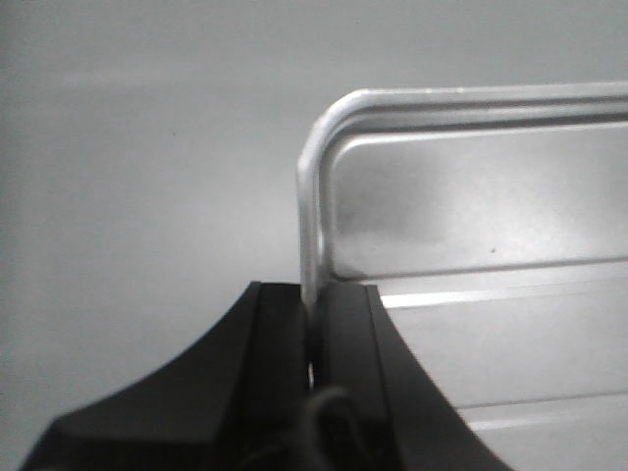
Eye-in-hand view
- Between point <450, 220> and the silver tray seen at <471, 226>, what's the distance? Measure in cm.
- 0.8 centimeters.
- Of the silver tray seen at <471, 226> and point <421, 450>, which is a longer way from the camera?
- The silver tray seen at <471, 226>.
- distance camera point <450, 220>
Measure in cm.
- 14.9 centimeters.
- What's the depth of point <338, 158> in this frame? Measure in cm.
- 13.9 centimeters.
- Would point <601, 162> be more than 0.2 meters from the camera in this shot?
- No.
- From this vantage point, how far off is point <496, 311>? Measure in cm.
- 16.1 centimeters.
